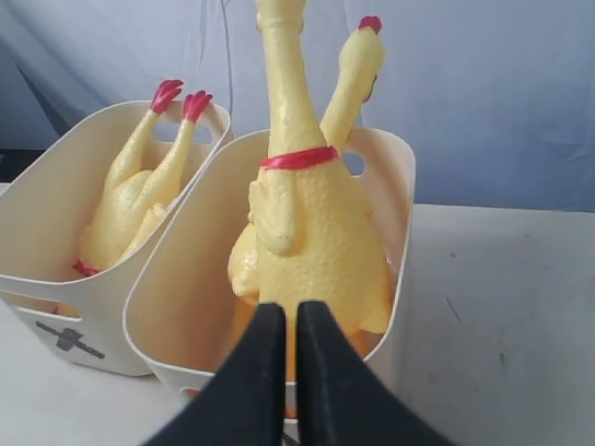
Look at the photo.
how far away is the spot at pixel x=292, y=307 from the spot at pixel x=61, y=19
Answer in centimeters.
63.5 cm.

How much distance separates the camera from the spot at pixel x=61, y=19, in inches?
30.0 in.

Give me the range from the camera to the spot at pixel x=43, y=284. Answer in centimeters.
39.3 cm.

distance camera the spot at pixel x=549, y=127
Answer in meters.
0.604 m.

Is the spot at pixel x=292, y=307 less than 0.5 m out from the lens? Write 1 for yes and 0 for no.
1

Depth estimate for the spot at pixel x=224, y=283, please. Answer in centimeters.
49.1 cm.

